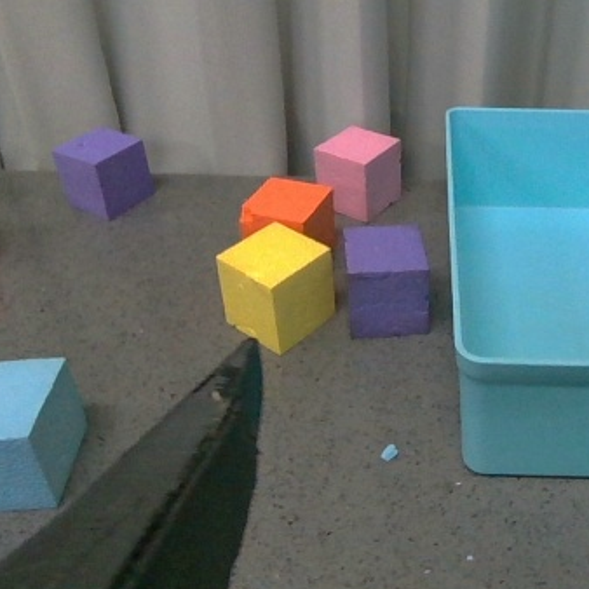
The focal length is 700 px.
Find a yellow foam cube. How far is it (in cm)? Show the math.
Location: (276, 272)
Endpoints: (250, 237), (308, 334)
Size in the image = sqrt((308 - 250)^2 + (334 - 237)^2) = 113 px
Actual size ≈ 8.3 cm
Depth = focal length * actual size / size in the image = 700 * 8.3 / 113 = 51.4 cm
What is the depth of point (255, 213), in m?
0.549
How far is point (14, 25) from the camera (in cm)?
63.5
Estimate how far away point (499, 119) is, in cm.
63.5
